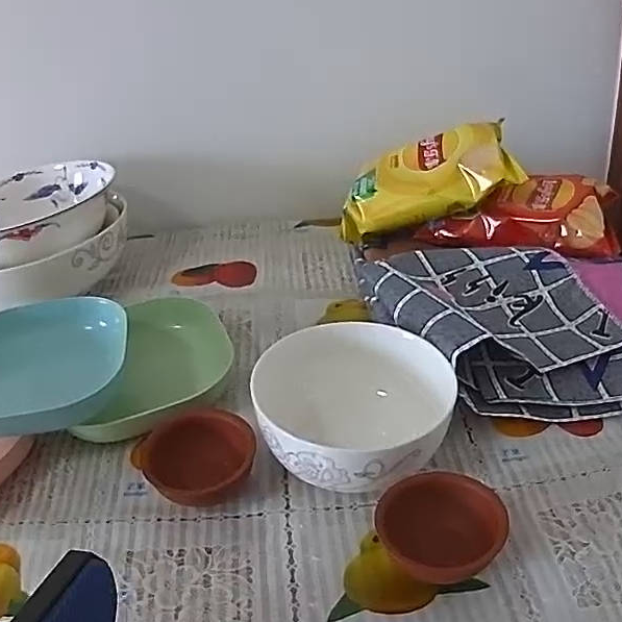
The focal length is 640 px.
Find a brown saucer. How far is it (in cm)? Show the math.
Pixel: (443, 523)
Endpoints: (390, 487), (491, 562)
Span in pixels = sqrt((491 - 390)**2 + (562 - 487)**2) = 126 px
True span ~ 6.9 cm
Distance from the camera = focal length * true span / span in pixels = 640 * 6.9 / 126 = 35.0 cm
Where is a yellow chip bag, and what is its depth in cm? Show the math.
Pixel: (426, 180)
Endpoints: (344, 211), (505, 151)
Span in pixels = sqrt((505 - 344)**2 + (211 - 151)**2) = 172 px
True span ~ 16.6 cm
Distance from the camera = focal length * true span / span in pixels = 640 * 16.6 / 172 = 61.8 cm
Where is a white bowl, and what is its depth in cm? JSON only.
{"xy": [351, 401], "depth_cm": 42.1}
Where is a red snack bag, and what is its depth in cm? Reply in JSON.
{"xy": [547, 208], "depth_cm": 59.4}
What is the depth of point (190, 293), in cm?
57.0
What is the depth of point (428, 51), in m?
0.653
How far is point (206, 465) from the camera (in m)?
0.386
